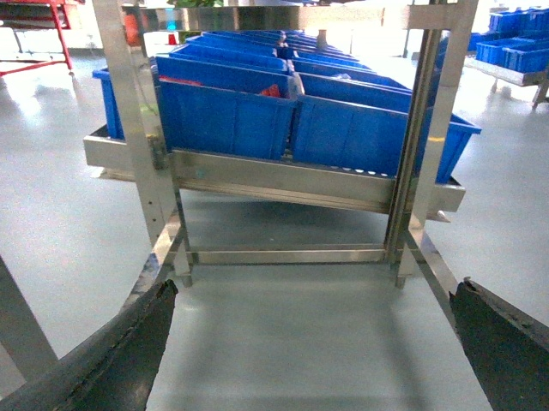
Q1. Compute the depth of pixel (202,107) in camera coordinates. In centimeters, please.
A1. Estimated at 83.0 centimeters.

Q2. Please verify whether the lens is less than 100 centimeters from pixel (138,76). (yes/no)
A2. yes

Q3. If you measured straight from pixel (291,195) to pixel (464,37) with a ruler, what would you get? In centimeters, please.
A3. I get 50.7 centimeters.

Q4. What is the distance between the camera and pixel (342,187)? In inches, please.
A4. Close to 35.8 inches.

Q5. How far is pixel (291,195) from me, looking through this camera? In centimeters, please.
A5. I'd estimate 91.5 centimeters.

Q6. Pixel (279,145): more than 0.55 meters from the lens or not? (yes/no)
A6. yes

